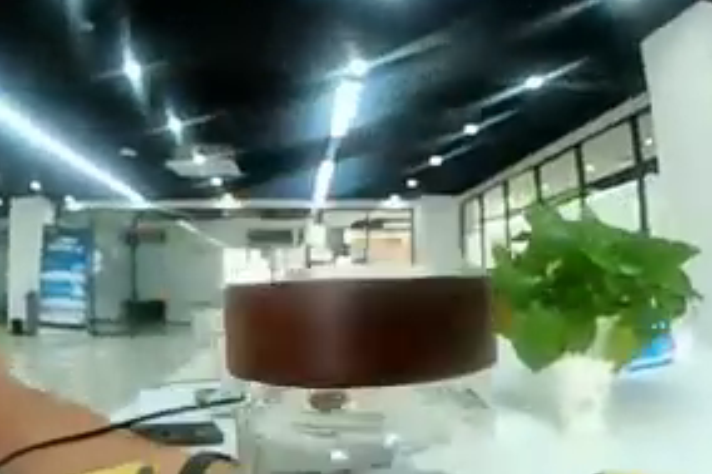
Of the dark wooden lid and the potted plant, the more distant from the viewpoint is the potted plant.
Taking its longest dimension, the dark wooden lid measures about 7 cm.
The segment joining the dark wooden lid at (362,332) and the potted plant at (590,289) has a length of 61 cm.
